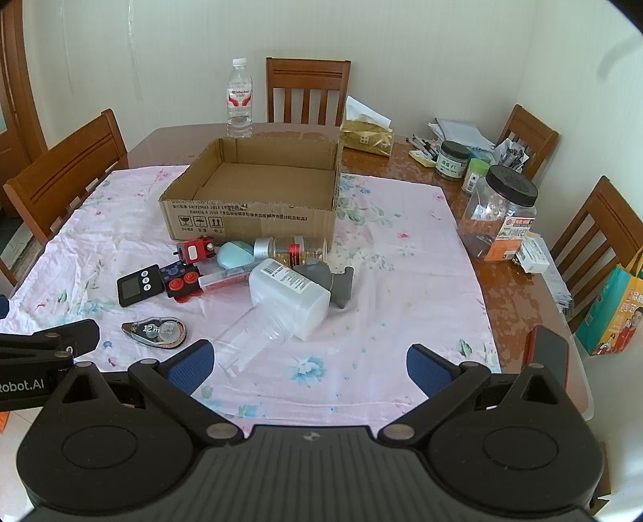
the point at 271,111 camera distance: 130 centimeters
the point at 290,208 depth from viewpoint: 38 centimeters
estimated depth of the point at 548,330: 34 centimeters
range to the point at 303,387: 29 centimeters
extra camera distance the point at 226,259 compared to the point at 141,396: 31 centimeters
